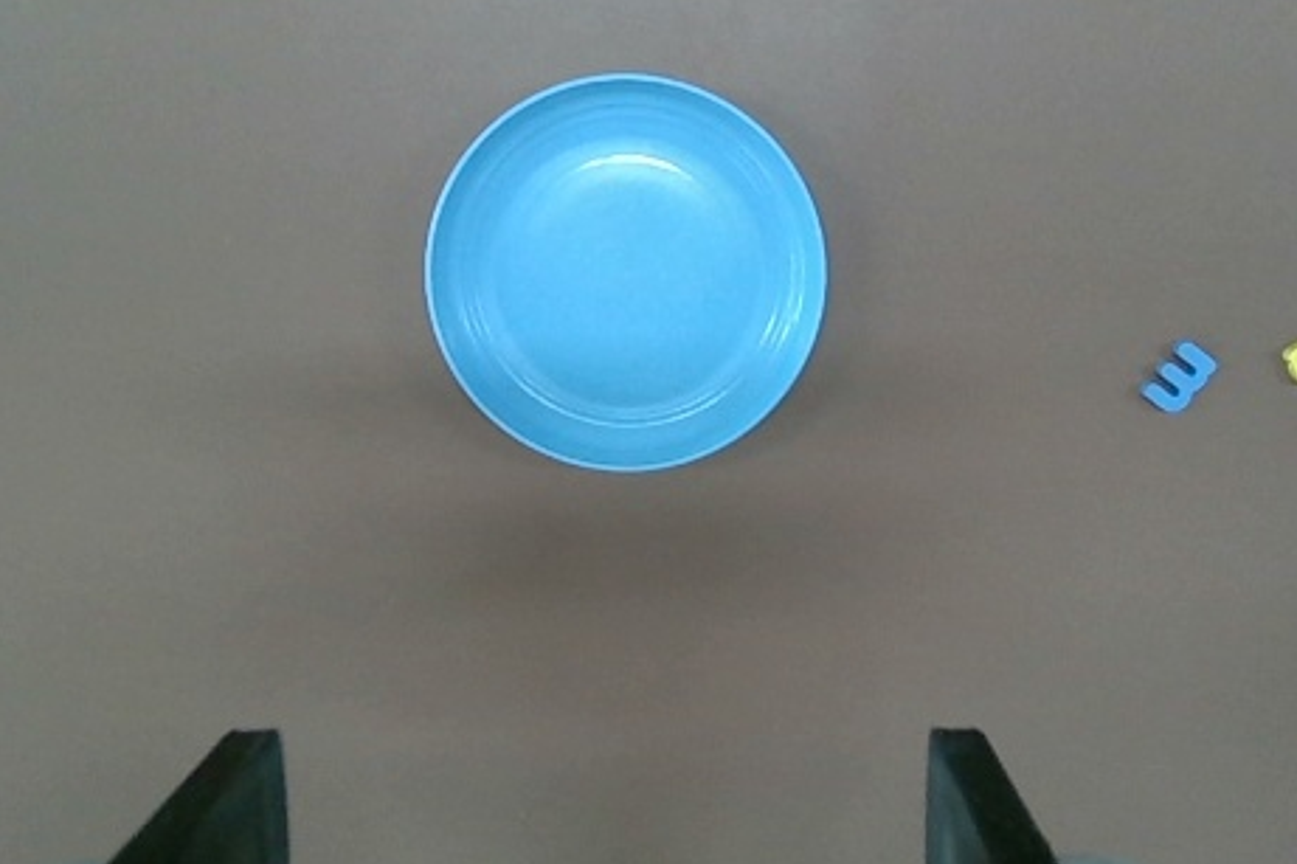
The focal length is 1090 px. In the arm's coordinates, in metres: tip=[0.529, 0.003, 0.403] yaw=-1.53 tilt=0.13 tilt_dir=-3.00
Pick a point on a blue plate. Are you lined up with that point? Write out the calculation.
Blue plate: pixel (628, 246)
Going straight down, the gripper lands at: (647, 293)
Gap right in the image ≈ -0.009 m
Gap up in the image ≈ 0.024 m
Image right, in the arm's axes = (cos(yaw), sin(yaw)) = (cos(-1.53), sin(-1.53)) = (0.041, -0.999)
Image up, in the arm's axes = (-sin(yaw), cos(yaw)) = (0.999, 0.041)
Move = gap right × image right + gap up × image up = -0.009 × (0.041, -0.999) + 0.024 × (0.999, 0.041) = (0.024, 0.010) m
Target = tip + move = (0.529, 0.003) + (0.024, 0.010) = (0.553, 0.013) m
Distance to move = √(0.024² + 0.010²) = 0.026 m
Lined up (within 0.02 m)? 0.026 ≥ 0.02, so no
